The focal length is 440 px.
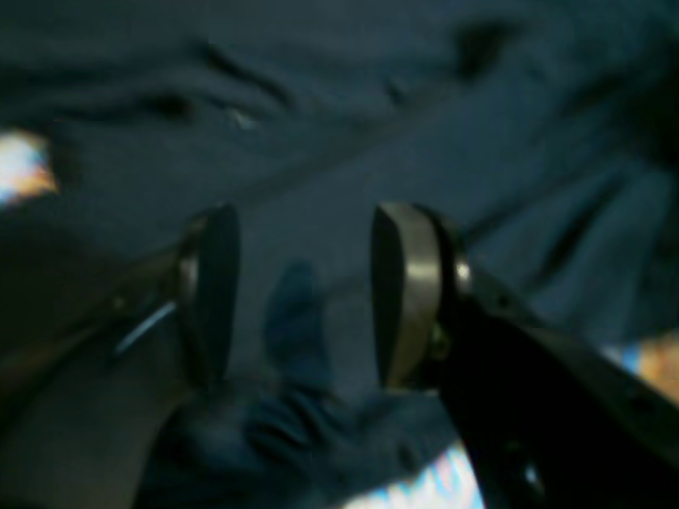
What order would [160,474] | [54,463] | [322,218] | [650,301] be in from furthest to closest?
[650,301] > [322,218] > [160,474] > [54,463]

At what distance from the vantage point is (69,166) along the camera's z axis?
0.611ft

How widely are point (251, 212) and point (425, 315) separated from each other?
0.484 feet

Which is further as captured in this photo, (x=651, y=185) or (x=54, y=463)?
(x=651, y=185)

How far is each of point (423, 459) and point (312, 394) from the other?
2.55 inches

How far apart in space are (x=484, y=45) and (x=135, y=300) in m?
0.30

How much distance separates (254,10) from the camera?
0.23 m

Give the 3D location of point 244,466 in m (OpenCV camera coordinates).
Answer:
(-0.040, 0.089, 0.181)

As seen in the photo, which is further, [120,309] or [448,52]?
[448,52]

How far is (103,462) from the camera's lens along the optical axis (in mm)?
69

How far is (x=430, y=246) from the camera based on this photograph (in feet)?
0.29

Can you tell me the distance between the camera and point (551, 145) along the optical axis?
0.31 m

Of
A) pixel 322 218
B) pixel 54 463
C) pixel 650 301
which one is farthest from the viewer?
pixel 650 301

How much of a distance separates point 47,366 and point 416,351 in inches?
2.56

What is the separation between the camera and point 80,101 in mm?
190

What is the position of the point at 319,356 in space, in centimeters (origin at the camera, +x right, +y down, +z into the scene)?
(-1.0, 4.9, 20.7)

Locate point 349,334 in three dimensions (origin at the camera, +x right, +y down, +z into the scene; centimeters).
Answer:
(0.5, 3.9, 21.4)

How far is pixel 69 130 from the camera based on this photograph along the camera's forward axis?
18.9 centimetres

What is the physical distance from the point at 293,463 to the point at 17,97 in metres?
0.20

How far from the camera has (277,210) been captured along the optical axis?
0.727 ft

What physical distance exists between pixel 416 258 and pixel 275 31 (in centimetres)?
19.2

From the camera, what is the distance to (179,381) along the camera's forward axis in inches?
3.55

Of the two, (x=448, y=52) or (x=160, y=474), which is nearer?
(x=160, y=474)
